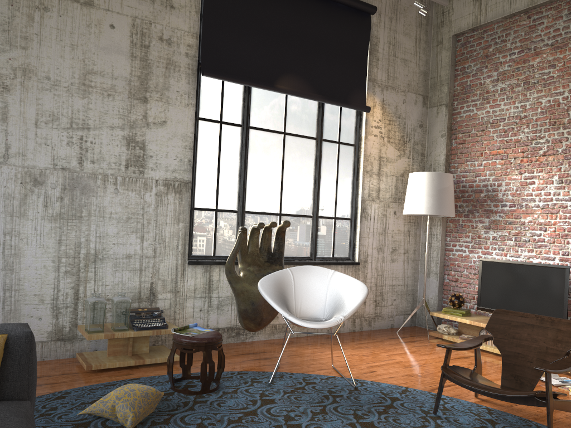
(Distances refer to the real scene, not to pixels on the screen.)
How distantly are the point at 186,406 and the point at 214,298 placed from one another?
6.67ft

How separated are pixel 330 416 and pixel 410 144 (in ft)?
15.6

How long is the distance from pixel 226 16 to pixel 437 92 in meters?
3.45

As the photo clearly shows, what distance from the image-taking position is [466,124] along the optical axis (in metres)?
7.08

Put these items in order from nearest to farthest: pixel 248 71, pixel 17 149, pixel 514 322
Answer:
pixel 514 322, pixel 17 149, pixel 248 71

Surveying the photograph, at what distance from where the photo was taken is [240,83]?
18.7ft

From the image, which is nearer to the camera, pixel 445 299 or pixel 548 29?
pixel 548 29

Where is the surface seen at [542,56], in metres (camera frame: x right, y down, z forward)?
(3.22, -2.17, 6.18)

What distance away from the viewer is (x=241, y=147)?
5.97m

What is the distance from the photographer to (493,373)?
518cm

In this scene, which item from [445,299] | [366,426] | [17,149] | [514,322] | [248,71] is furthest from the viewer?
[445,299]

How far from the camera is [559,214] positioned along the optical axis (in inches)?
233

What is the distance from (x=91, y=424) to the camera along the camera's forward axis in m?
3.37

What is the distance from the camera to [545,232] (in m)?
6.06

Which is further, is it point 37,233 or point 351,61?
point 351,61

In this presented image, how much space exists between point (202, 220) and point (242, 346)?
1.53 m

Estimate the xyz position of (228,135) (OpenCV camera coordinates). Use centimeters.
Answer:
(-68, -113, 588)

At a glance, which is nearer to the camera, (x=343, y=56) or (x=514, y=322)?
(x=514, y=322)

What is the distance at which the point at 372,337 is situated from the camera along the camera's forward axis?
6.60 meters

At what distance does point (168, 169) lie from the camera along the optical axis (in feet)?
17.7

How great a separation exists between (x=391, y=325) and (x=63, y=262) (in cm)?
461

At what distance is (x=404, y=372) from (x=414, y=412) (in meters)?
1.13

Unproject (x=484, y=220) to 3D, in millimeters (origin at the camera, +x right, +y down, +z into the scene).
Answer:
(2731, -131, 6790)
